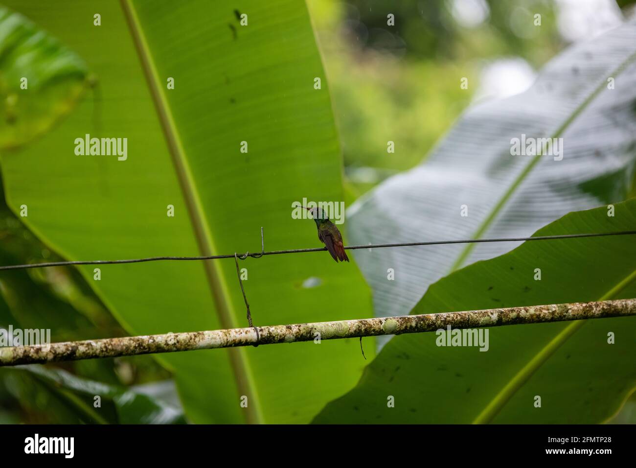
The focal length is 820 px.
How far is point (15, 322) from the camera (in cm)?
161.5
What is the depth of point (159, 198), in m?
1.443
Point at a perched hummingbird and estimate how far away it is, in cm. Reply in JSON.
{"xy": [329, 234], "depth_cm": 117.9}
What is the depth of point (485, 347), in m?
1.336
